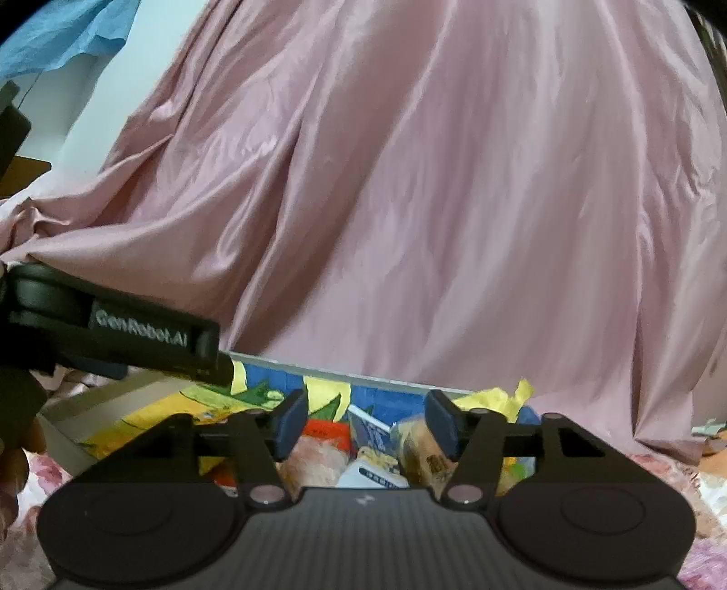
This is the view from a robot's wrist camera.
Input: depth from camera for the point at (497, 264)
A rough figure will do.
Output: Estimated at 39 cm.
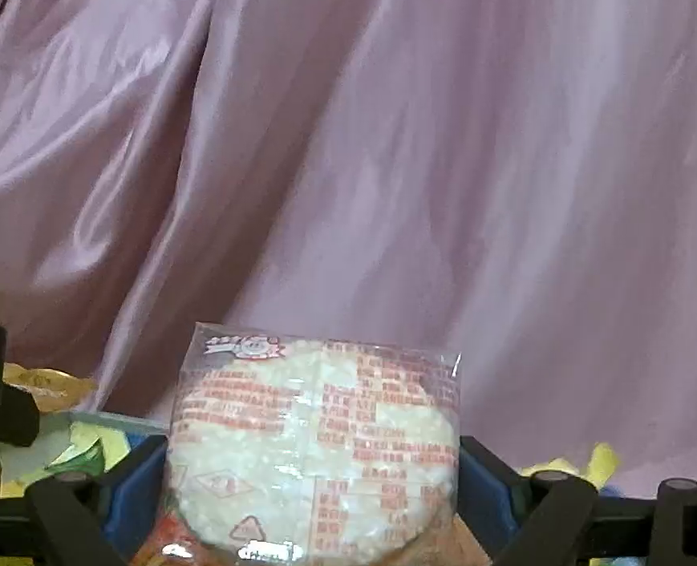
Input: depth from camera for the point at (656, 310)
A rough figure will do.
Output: Estimated at 43 cm.
